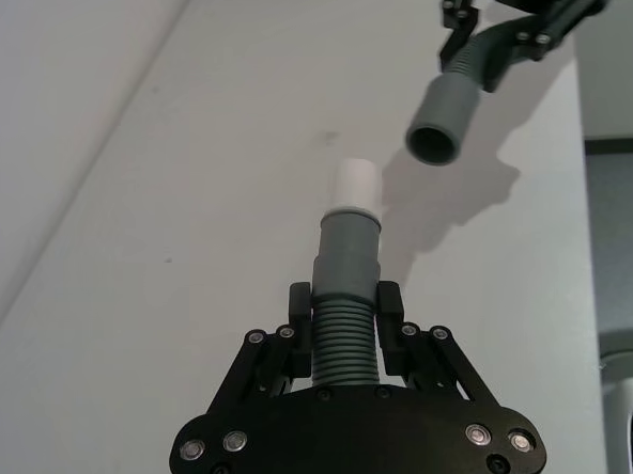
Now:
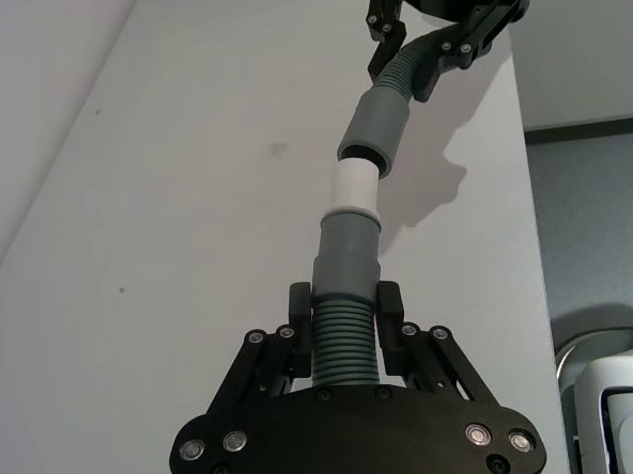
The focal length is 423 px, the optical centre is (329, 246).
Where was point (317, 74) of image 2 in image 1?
[376, 67]
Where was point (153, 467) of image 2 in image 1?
hidden
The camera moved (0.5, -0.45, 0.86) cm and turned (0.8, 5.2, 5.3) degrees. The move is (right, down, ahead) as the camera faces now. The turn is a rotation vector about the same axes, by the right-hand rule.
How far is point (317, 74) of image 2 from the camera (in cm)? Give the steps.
Match in image 1: (376, 67)
Lens distortion: small
Corrected for the turn = (376, 67) rotated by (-0.8, -5.2, -5.3) degrees = (321, 73)
Disparity in x = 321 - 317 = 4 px, too small to triangulate
Depth ~ 45.2 cm
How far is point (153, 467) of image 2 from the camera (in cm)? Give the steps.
Match in image 1: hidden, so can't triangulate
Depth ~ 24.1 cm
